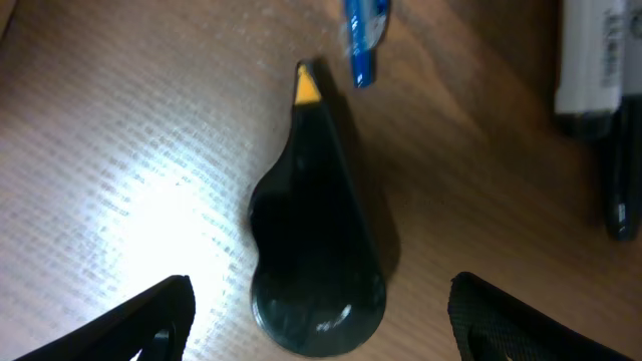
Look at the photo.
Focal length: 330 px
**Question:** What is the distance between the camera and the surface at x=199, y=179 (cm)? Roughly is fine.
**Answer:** about 12 cm

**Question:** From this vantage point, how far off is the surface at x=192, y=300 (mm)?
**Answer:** about 97 mm

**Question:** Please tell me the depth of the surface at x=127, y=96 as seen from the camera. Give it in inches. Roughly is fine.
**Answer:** about 4 in

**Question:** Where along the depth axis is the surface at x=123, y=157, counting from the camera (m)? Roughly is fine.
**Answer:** about 0.12 m

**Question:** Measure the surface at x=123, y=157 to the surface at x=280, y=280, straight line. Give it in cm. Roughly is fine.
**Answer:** about 7 cm

